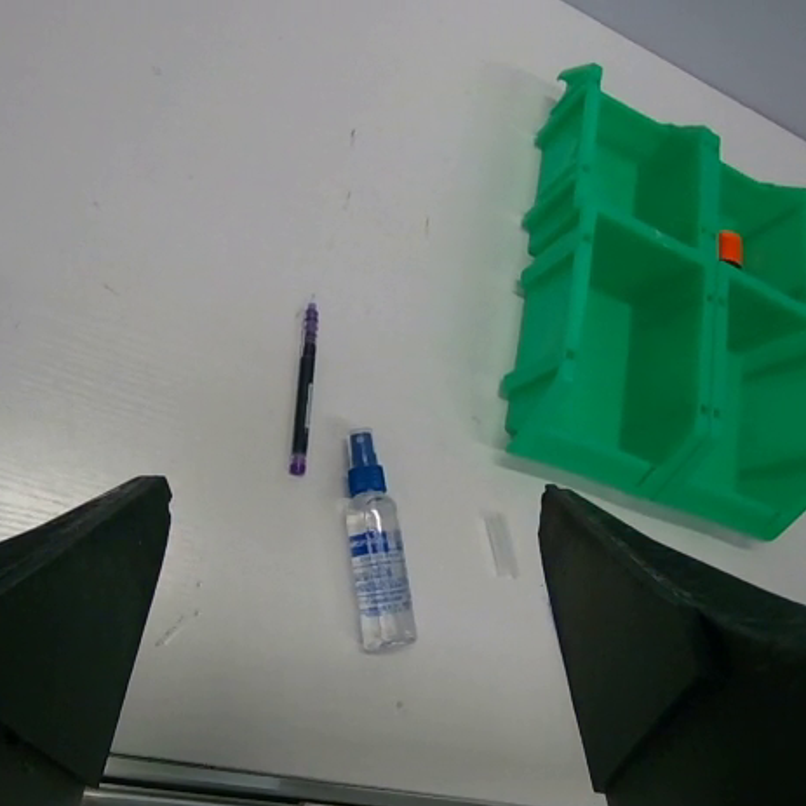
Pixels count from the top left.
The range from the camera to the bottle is 0.404 metres.
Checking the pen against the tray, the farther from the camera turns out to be the tray.
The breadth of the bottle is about 0.031 metres.
